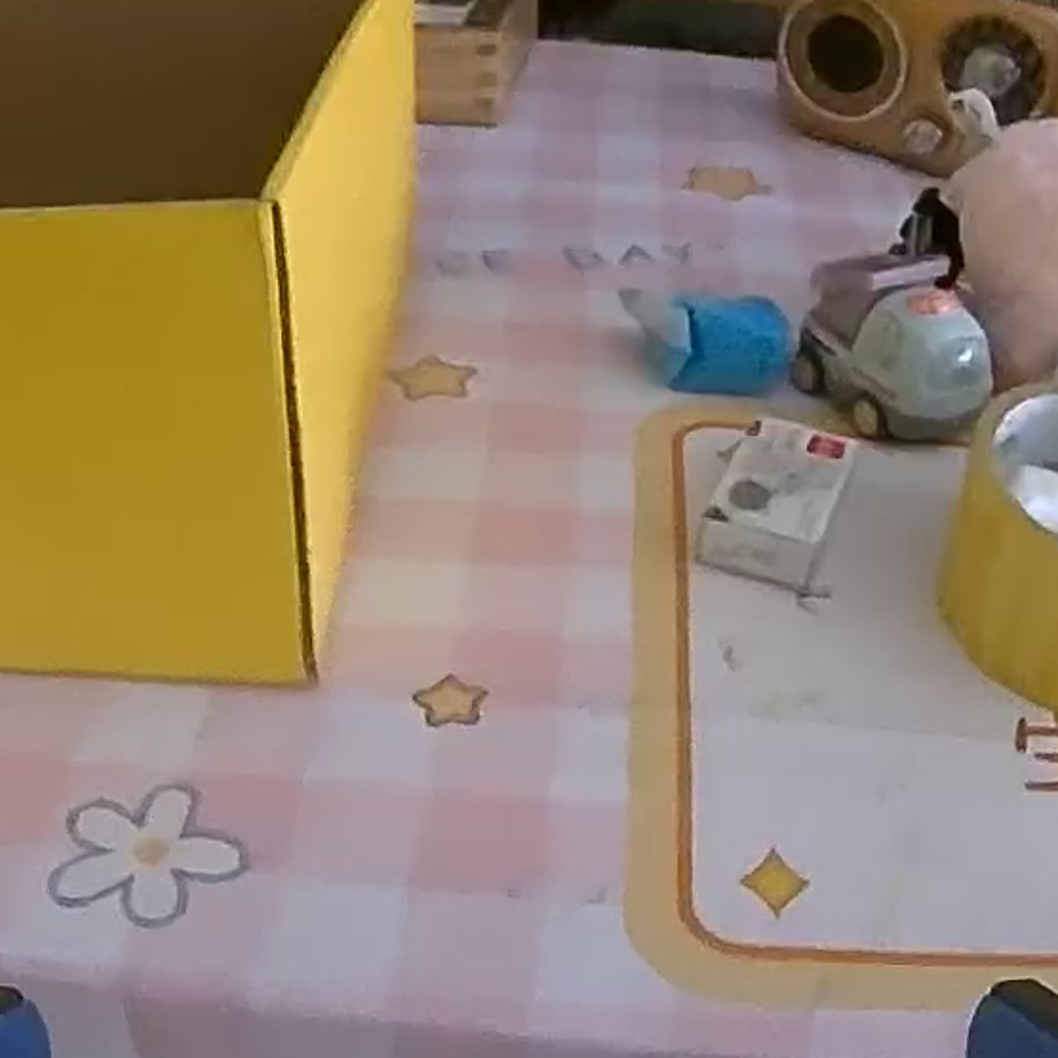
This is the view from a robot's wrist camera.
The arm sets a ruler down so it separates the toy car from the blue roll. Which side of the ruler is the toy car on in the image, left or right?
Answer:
Right
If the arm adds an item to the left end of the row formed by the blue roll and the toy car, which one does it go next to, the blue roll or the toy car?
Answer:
The blue roll
